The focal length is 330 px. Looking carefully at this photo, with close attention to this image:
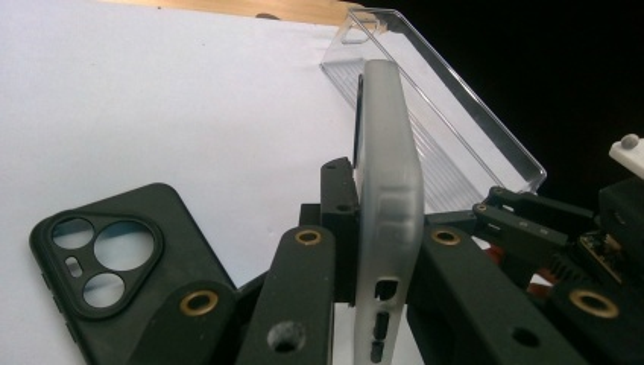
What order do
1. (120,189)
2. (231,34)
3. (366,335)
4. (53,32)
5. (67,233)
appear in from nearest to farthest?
1. (366,335)
2. (67,233)
3. (120,189)
4. (53,32)
5. (231,34)

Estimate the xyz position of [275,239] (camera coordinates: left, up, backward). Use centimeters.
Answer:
(3.4, -4.1, -24.1)

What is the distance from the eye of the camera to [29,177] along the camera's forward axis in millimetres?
189

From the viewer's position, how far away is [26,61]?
0.742 feet

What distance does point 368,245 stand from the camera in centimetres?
7.4

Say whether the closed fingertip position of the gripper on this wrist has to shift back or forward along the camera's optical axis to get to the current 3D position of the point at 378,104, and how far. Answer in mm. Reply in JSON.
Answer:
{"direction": "back", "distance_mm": 20}

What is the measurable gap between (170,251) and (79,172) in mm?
78

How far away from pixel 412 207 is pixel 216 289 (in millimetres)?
42

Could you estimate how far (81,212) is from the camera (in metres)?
0.18

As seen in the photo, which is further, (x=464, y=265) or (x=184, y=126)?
(x=184, y=126)

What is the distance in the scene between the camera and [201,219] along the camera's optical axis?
0.22 meters

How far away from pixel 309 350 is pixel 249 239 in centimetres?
19.1

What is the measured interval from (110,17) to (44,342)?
258 mm

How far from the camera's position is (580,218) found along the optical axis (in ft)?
0.59

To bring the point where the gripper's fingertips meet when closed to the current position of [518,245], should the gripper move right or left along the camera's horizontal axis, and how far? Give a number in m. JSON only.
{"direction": "right", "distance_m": 0.095}

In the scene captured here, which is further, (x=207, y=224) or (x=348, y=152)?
(x=348, y=152)

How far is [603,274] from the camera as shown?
15.0 centimetres

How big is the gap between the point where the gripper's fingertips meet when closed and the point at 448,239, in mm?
41

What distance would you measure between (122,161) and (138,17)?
162 mm

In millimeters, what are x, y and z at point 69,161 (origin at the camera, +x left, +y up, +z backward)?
(157, 13, -203)

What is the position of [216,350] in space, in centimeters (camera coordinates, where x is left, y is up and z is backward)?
(1.6, -2.5, -4.9)

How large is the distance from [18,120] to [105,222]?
0.09 meters

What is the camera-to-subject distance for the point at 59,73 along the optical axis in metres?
0.23

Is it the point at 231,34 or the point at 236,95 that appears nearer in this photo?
the point at 236,95

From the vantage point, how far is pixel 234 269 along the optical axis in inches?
8.44

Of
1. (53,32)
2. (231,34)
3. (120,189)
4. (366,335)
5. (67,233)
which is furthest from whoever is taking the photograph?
(231,34)

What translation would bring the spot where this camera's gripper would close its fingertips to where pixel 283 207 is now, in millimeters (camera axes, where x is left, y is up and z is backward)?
(40, -17, -147)
